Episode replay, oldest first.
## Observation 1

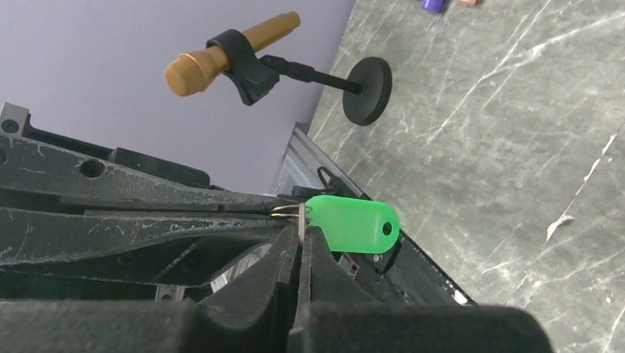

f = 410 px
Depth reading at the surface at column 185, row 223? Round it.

~15 centimetres.

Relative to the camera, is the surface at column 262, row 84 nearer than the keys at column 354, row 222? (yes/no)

No.

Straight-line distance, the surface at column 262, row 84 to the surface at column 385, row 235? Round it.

~40 centimetres.

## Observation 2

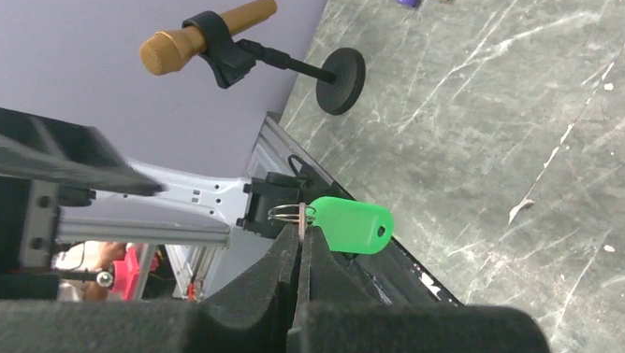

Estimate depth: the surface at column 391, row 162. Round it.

~56 centimetres.

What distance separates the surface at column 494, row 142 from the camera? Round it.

~44 centimetres.

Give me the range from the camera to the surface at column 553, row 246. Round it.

~37 centimetres.

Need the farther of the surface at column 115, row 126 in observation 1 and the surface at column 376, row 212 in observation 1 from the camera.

The surface at column 115, row 126 in observation 1.

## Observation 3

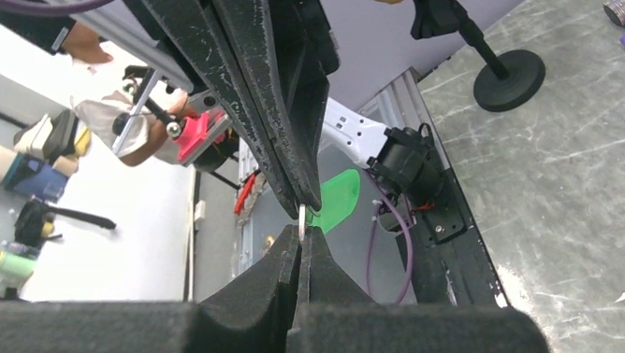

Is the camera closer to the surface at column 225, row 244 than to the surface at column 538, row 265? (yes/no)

No.

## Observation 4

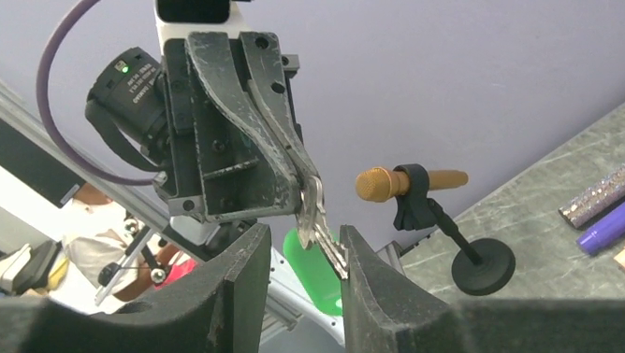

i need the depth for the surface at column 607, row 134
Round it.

~71 centimetres.

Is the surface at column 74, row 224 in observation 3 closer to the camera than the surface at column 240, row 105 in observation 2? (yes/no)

No.

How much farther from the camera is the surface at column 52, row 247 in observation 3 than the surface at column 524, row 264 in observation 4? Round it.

167 centimetres.

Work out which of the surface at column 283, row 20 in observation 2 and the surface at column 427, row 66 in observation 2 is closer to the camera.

The surface at column 427, row 66 in observation 2.

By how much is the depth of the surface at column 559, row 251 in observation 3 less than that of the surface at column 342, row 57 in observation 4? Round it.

22 centimetres.

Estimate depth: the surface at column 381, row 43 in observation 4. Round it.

~69 centimetres.

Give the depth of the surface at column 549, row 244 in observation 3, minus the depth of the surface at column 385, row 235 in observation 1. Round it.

32 centimetres.

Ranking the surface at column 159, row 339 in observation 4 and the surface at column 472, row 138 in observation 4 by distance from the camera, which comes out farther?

The surface at column 472, row 138 in observation 4.

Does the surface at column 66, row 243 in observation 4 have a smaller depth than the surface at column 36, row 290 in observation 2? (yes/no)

No.

